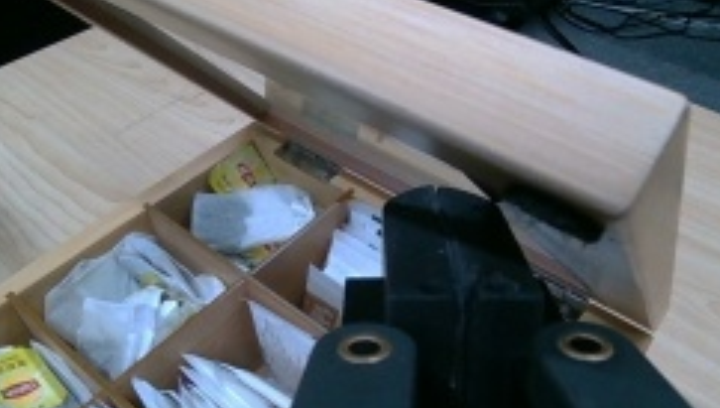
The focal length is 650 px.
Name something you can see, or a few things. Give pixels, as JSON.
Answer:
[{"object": "lid", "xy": [349, 28]}]

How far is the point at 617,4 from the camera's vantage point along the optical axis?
6.676 ft

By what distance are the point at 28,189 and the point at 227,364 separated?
23.5cm

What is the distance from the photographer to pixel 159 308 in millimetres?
275

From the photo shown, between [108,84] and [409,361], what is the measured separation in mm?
506

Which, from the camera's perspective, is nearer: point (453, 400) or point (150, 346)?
point (453, 400)

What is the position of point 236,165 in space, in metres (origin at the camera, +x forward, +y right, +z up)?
(0.341, -0.064, 0.020)

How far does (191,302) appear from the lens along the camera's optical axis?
0.28 m

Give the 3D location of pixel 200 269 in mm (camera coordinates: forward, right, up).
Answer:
(296, -71, -30)

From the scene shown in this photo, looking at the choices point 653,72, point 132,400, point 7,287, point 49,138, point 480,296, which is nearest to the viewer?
point 480,296

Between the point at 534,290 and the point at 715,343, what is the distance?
312mm

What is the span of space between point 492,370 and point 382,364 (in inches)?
0.66

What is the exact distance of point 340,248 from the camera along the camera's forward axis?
30.5cm

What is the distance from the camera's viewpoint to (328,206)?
309 millimetres

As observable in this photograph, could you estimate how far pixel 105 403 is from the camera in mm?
238

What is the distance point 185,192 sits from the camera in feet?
1.06

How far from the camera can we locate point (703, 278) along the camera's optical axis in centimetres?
36.5

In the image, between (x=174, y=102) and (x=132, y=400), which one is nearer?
(x=132, y=400)
